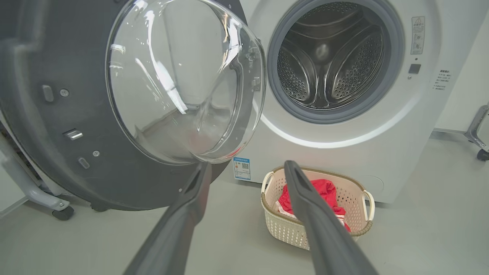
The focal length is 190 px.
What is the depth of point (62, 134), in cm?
18.9
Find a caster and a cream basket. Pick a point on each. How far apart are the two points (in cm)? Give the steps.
Caster: at (62, 215), depth: about 50.2 cm
Cream basket: at (285, 227), depth: about 49.9 cm
Difference in the image plane: about 62.4 cm
Depth difference = 50.2 - 49.9 = 0.3 cm
Distance = sqrt(difference in the image plane^2 + depth difference^2) = sqrt(62.4^2 + 0.3^2) = 62.4 cm
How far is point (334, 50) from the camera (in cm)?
73.8
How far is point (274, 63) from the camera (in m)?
0.519
